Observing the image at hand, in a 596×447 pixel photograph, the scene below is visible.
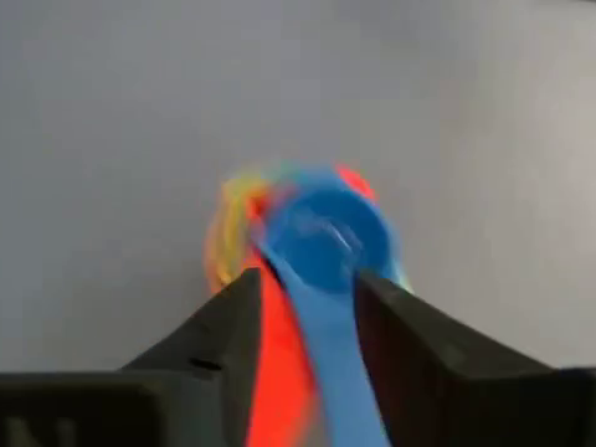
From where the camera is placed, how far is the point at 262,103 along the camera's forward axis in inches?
11.46

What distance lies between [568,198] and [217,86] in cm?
27.8

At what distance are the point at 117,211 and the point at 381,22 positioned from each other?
29.2 centimetres

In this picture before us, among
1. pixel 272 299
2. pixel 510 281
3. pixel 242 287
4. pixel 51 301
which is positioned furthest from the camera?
pixel 510 281

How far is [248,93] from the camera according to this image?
293 mm

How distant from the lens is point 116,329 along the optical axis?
19.6 cm

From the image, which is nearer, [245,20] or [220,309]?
[220,309]

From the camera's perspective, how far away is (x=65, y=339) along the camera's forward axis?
188 millimetres

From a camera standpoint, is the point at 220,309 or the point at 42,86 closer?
the point at 220,309

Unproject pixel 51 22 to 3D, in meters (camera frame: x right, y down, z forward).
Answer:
(-0.178, -0.145, 0.283)

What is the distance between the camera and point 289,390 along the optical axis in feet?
0.45

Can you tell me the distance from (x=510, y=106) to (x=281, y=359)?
32.9cm

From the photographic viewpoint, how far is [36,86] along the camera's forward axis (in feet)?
0.83

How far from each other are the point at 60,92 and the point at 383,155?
0.22m

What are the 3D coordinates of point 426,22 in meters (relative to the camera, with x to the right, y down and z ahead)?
(0.122, -0.191, 0.392)

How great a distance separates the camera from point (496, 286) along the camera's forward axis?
0.26m

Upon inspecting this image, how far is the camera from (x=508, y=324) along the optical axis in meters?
0.25

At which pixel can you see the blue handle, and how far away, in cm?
(324, 335), 14.1 cm
